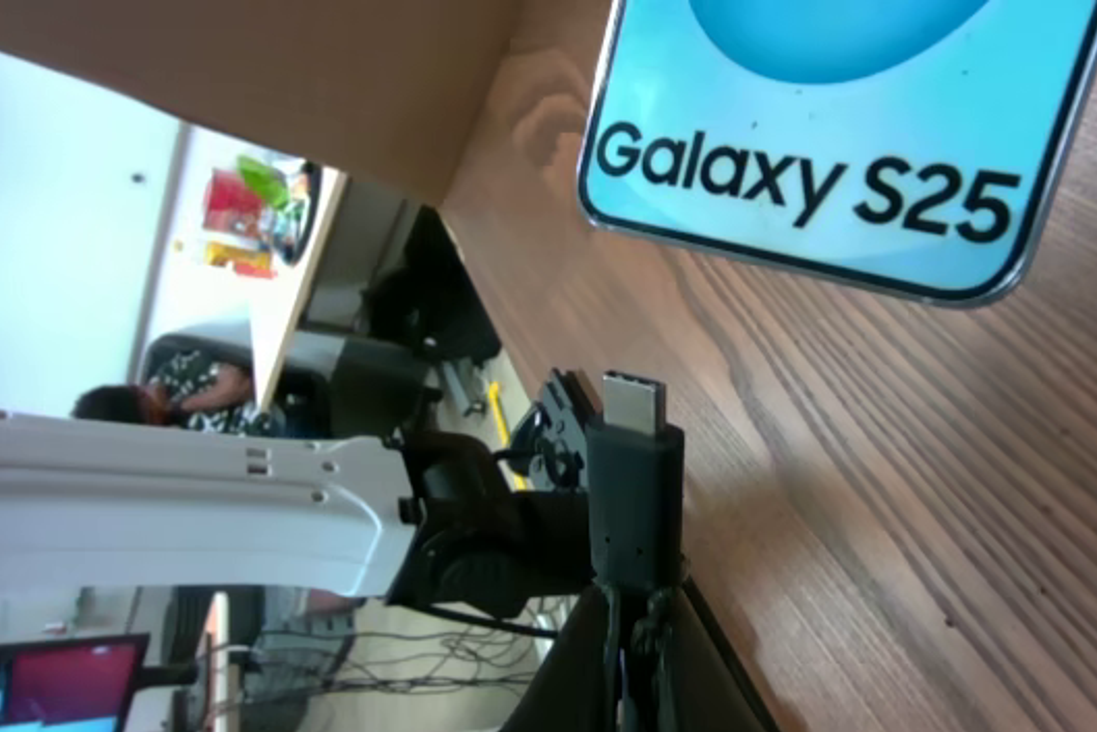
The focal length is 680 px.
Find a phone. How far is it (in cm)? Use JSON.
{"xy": [830, 135], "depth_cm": 9.0}
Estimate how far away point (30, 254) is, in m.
1.985
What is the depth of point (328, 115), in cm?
70.5
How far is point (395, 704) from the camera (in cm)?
220.3
